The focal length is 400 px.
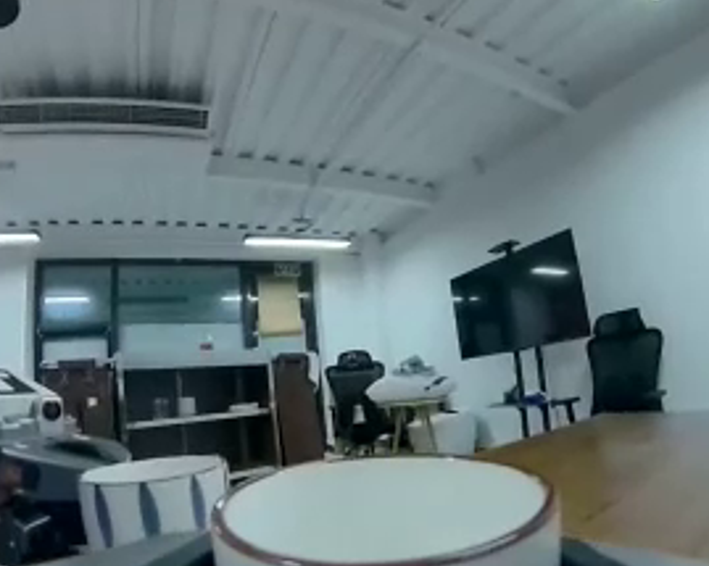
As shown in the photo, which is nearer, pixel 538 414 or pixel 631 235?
pixel 631 235

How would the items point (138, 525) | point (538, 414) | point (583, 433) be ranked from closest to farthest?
point (138, 525), point (583, 433), point (538, 414)

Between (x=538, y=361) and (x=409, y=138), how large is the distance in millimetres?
2179

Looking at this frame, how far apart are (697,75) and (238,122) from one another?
3.23 metres

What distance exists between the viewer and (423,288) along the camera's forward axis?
4.35 meters

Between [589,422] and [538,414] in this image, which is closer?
[589,422]

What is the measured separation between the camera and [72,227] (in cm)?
417.6

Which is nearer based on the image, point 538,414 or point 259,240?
point 538,414

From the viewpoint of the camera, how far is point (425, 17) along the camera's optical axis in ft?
7.29

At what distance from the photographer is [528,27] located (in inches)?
88.80

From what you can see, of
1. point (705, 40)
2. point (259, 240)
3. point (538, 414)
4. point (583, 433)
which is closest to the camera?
point (583, 433)

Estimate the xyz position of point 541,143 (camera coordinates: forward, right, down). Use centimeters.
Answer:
(304.9, 151.4, -119.3)

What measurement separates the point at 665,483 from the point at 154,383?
2065 mm

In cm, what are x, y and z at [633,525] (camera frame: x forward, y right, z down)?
(21.7, 20.5, 17.4)

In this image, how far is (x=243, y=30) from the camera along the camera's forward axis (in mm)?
2223

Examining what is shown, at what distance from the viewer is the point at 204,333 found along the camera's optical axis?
15.291 ft

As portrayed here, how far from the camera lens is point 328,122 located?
3.23m

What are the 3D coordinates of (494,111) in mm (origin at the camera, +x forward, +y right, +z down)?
(3081, 1114, -1433)

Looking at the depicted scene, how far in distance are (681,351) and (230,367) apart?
268.0 cm

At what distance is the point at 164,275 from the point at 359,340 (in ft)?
8.26

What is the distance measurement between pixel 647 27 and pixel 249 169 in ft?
10.82

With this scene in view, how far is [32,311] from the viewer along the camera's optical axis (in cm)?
391.9

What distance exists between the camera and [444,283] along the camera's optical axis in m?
4.04
